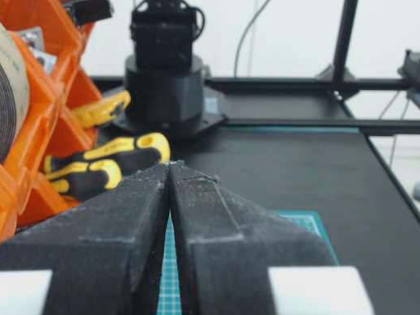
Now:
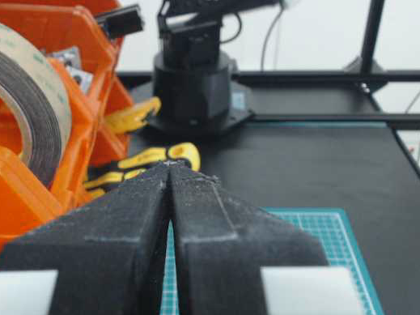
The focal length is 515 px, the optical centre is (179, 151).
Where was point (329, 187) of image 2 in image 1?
[303, 190]
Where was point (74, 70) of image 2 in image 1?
[36, 52]
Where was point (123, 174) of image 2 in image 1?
[88, 164]
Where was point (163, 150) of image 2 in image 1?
[131, 140]
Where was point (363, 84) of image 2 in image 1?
[336, 92]
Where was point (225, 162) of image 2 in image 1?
[197, 165]
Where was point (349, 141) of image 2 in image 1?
[322, 146]
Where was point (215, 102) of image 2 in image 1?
[188, 105]
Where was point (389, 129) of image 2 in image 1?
[362, 135]
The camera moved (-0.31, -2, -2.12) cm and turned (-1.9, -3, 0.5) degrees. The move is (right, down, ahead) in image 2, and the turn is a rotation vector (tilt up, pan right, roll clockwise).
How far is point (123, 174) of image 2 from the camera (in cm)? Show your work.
Same point in image 1: (88, 164)
Lens distortion: small
Corrected for the turn = (88, 164) rotated by (1.9, 3, -0.5) degrees = (116, 148)
Shift in y = 148 - 174 = -26 px
Pixels from centre = 148 - 151 = -3 px
Depth = (focal length · move down - pixels from centre · move ahead) / shift = (515 · (-2) - (-3) · (-2.12)) / (-26) = (-1030 - 6.36) / (-26) = -1036.36 / (-26) = 39.9 cm
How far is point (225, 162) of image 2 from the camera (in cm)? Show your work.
Same point in image 1: (197, 165)
Lens distortion: small
Corrected for the turn = (197, 165) rotated by (1.9, 3, -0.5) degrees = (224, 148)
Shift in y = 148 - 162 = -14 px
Pixels from centre = 148 - 151 = -3 px
Depth = (focal length · move down - pixels from centre · move ahead) / shift = (515 · (-2) - (-3) · (-2.12)) / (-14) = (-1030 - 6.36) / (-14) = -1036.36 / (-14) = 74.0 cm
